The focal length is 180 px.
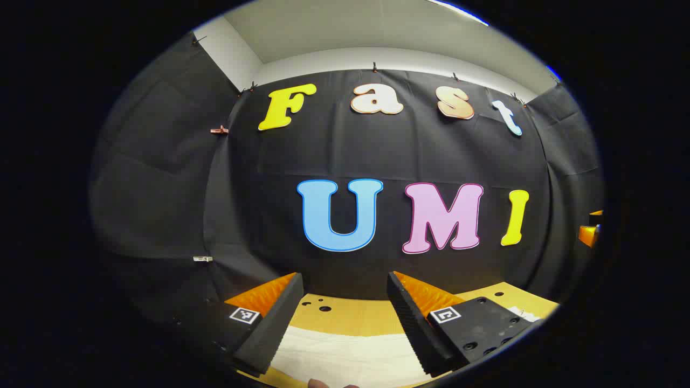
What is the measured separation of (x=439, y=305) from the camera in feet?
0.230

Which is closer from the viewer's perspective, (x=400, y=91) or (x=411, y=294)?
(x=411, y=294)

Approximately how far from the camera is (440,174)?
22.92 inches

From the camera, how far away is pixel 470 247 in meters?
0.546

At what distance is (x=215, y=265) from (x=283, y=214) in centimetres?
47.3

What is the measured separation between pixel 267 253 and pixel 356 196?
1.645 feet

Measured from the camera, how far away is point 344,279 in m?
0.652

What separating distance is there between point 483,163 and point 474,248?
0.408 m

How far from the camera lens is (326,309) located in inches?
24.83

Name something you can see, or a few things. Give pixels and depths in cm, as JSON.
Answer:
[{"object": "bench", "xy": [350, 315], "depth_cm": 57.9}]

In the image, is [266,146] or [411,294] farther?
[266,146]

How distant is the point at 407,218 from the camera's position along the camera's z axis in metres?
0.602

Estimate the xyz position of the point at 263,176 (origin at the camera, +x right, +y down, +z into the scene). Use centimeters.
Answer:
(-35.4, -10.3, 68.7)

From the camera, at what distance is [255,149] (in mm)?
700

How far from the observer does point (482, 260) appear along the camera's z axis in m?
0.527

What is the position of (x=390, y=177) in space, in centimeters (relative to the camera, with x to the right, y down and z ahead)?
(16.5, -8.2, 60.8)

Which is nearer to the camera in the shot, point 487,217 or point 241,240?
point 487,217

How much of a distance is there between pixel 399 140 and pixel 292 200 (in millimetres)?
491
